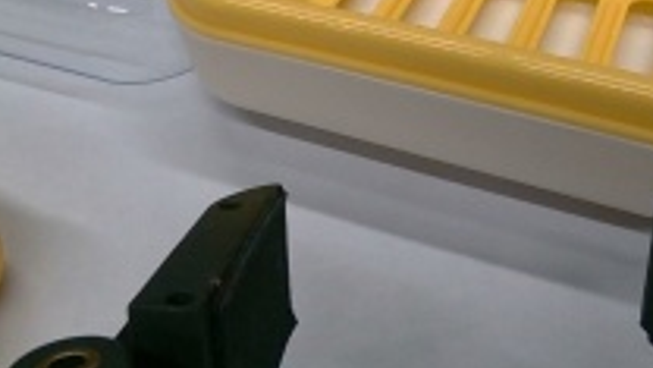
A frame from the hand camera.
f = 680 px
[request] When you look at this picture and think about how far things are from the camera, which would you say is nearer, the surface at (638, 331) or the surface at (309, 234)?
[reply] the surface at (638, 331)
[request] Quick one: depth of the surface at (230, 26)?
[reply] 0.140 m
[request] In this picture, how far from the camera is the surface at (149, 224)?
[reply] 0.151 m
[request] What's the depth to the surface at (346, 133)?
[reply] 0.147 m
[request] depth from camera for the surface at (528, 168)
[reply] 0.129 m
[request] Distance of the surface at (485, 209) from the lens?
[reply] 0.141 m
